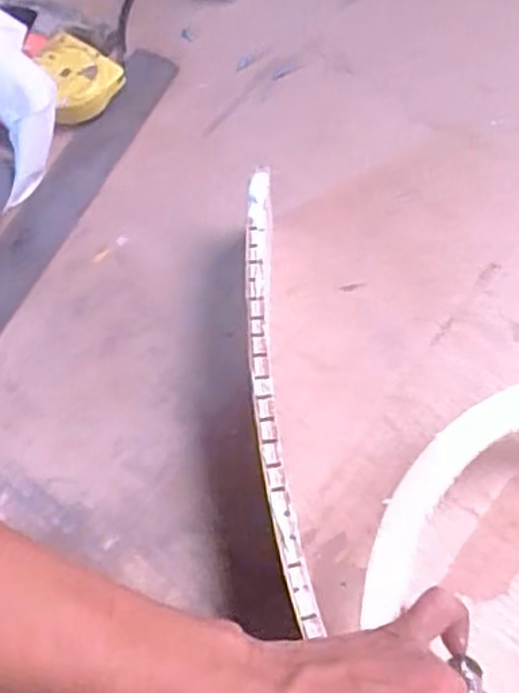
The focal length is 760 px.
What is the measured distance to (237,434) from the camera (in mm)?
521

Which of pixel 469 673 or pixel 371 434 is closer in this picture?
pixel 469 673

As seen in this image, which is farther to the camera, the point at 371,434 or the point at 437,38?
the point at 437,38

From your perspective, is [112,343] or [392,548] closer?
[392,548]

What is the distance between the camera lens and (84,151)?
60.4 centimetres

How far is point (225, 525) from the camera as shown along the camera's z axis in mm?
503

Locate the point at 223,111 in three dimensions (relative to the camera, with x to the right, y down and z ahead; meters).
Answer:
(-0.029, -0.188, 0.593)

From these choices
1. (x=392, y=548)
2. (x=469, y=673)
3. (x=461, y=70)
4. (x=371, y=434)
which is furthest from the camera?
(x=461, y=70)

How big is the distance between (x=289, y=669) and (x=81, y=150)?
42.3 cm

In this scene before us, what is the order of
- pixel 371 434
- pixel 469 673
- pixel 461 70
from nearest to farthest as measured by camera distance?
1. pixel 469 673
2. pixel 371 434
3. pixel 461 70

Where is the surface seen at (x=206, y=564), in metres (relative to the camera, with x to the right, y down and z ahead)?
(-0.033, 0.135, 0.494)

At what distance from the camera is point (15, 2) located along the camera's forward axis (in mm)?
617

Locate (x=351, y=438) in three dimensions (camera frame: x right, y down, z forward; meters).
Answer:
(0.062, 0.062, 0.522)

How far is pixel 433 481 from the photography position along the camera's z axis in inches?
16.58

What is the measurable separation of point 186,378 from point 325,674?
23.8cm

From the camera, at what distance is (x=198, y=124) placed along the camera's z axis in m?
0.591

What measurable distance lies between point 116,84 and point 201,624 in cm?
41.8

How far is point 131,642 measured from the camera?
0.325 meters

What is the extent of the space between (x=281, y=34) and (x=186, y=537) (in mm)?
397

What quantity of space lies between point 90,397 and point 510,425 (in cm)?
27.9

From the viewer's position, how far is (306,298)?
0.555 meters

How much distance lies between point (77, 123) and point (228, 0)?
172 mm

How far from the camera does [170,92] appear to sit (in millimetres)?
602
